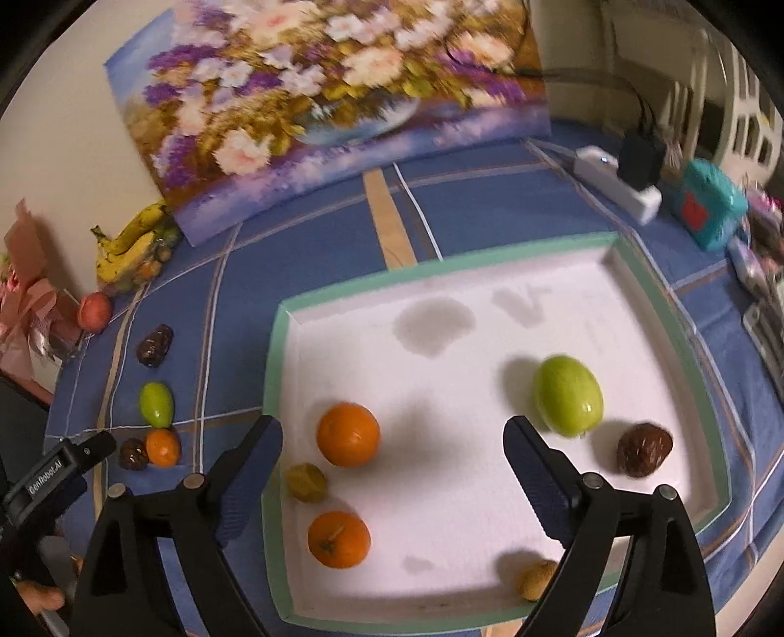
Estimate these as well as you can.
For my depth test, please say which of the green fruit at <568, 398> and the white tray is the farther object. The white tray.
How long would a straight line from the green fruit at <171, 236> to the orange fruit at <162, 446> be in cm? 37.5 cm.
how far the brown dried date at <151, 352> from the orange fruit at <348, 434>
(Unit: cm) 26.3 cm.
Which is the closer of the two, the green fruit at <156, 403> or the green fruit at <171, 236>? The green fruit at <156, 403>.
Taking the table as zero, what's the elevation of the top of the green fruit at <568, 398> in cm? 3.7 cm.
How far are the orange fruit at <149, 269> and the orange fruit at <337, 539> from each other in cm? 49.2 cm.
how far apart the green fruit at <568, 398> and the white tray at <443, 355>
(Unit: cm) 8.9 cm.
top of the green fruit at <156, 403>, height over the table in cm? 2.9 cm.
